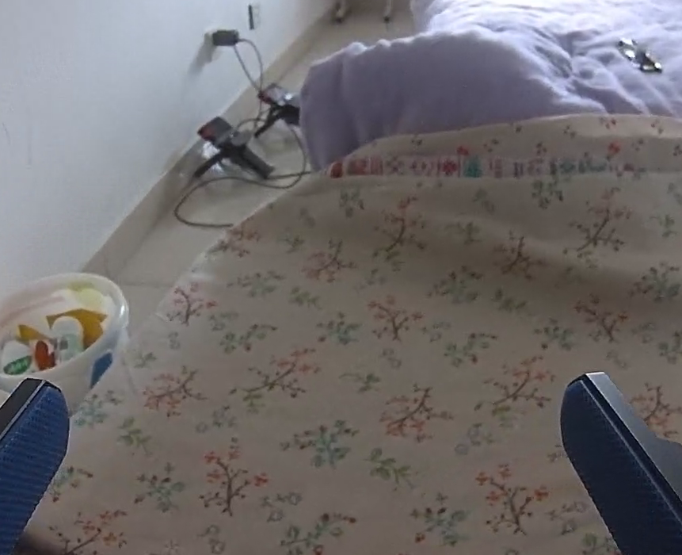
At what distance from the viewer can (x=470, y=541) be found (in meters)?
0.326

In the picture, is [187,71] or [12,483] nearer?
[12,483]

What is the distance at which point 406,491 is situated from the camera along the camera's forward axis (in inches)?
14.41

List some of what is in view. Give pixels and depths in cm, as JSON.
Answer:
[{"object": "floral cloth", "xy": [445, 352], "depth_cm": 47.6}]

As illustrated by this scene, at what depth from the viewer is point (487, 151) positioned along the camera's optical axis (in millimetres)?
501

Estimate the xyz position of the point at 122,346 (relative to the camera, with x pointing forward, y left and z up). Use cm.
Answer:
(53.7, 24.0, -8.2)

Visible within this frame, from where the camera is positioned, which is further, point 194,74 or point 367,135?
point 194,74

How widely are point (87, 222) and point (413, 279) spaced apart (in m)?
0.726

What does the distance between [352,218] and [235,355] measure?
20.5 cm

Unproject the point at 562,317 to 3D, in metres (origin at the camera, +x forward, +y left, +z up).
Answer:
(0.493, -0.225, -0.046)

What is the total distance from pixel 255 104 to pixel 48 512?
1.664 metres

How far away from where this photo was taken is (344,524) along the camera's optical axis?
346mm

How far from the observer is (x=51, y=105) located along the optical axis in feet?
2.648

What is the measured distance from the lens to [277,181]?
1504 millimetres

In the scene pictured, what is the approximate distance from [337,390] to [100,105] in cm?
84.1

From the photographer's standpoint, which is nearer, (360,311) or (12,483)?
(12,483)

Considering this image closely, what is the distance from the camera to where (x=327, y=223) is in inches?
23.77

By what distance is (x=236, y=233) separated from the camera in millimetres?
650
